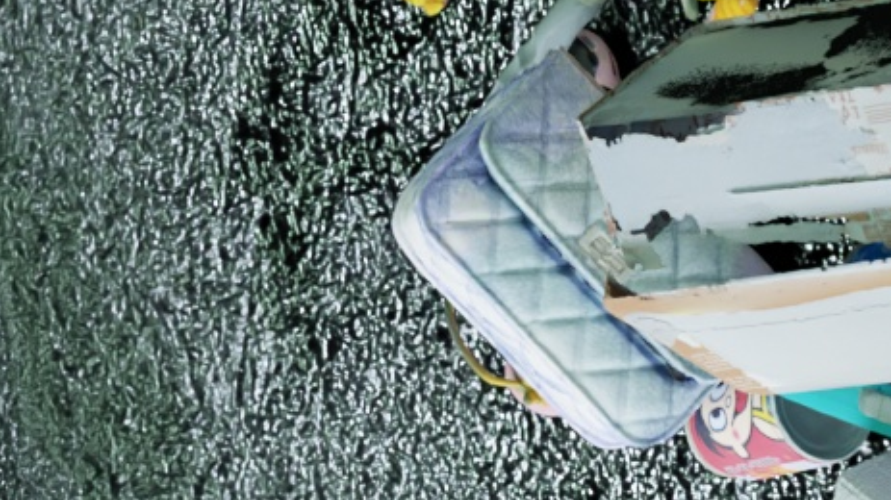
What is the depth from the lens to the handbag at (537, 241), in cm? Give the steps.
Edges: (448, 140), (700, 406)
True size across the view ≈ 19.3 cm
Size in the image = √((700 − 448)² + (406 − 140)²) = 366 px
Focal length ≈ 1770 px
Depth = focal length × true size / size in the image = 1770 × 19.3 / 366 = 93.3 cm
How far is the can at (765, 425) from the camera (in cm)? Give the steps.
Edges: (689, 417), (852, 456)
True size across the view ≈ 9.0 cm
Size in the image = √((852 − 689)² + (456 − 417)²) = 168 px
Depth = focal length × true size / size in the image = 1770 × 9.0 / 168 = 94.8 cm
